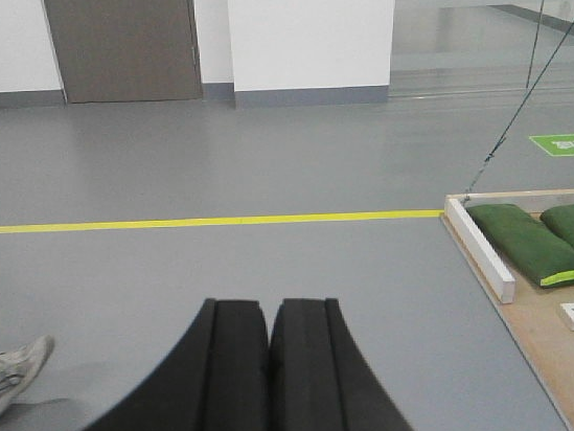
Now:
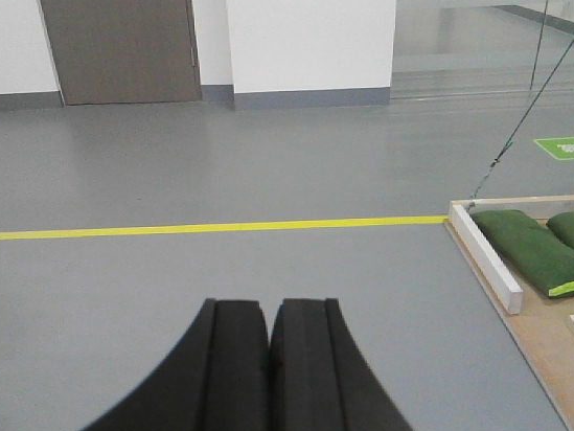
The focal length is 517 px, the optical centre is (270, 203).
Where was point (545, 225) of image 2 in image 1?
[538, 218]
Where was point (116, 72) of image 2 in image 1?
[118, 71]
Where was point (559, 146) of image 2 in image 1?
[554, 143]
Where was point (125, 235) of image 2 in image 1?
[129, 229]
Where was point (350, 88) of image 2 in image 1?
[349, 86]
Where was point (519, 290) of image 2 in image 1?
[511, 280]
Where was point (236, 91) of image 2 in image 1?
[237, 89]
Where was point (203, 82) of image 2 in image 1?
[204, 80]
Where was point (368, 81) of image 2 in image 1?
[367, 79]
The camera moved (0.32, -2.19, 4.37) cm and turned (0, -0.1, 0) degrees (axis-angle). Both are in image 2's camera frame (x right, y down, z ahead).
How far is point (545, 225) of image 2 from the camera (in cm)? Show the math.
Same point in image 1: (538, 218)
Lens distortion: small
Corrected for the turn = (538, 218) rotated by (0, 0.1, 0) degrees = (539, 218)
Disparity in y = 218 - 225 = -7 px, too small to triangulate
Depth: about 176.8 cm
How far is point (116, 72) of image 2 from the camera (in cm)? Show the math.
Same point in image 1: (118, 71)
Lens distortion: small
Corrected for the turn = (118, 71) rotated by (0, 0.1, 0) degrees = (119, 71)
Disparity in x = 119 - 116 = 3 px, too small to triangulate
Depth: about 333.3 cm
